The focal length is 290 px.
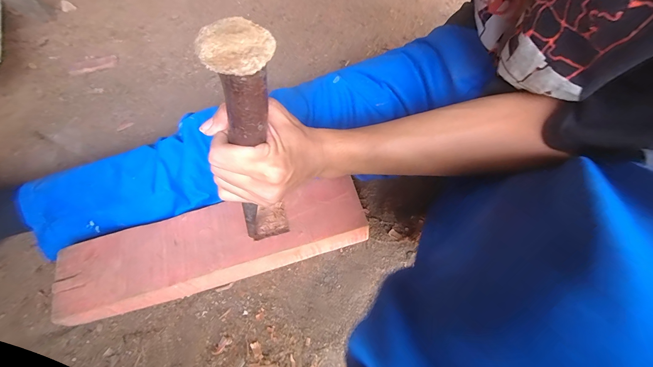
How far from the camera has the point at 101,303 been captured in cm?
35.4

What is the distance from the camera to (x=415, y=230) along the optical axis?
408mm

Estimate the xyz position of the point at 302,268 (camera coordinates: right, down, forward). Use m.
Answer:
(-0.035, 0.122, 0.409)

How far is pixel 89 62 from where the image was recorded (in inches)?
27.17

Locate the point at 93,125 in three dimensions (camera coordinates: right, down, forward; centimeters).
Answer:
(-48.1, -12.0, 59.0)

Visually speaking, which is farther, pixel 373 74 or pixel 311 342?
pixel 373 74

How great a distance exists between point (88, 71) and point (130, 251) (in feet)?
1.800

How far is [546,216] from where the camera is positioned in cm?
18.3

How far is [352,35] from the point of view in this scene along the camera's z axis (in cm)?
68.0

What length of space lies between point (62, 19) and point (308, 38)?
2.250 feet

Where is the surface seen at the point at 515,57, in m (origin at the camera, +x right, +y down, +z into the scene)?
(0.136, -0.091, 0.206)

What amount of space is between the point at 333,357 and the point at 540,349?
0.280 meters

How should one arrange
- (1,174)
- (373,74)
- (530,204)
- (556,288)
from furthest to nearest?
(1,174) → (373,74) → (530,204) → (556,288)

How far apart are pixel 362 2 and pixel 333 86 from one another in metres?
0.491

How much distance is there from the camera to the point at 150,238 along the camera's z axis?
15.50 inches

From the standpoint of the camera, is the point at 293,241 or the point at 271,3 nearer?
the point at 293,241

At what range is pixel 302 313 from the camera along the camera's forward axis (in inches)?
14.98

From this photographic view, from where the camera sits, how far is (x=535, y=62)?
19.3 centimetres

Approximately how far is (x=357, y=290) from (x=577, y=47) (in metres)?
0.330

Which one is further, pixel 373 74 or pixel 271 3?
pixel 271 3

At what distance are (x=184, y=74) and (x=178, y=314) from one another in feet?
1.745

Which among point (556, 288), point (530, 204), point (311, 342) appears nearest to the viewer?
point (556, 288)

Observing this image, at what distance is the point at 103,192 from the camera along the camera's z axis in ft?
1.331
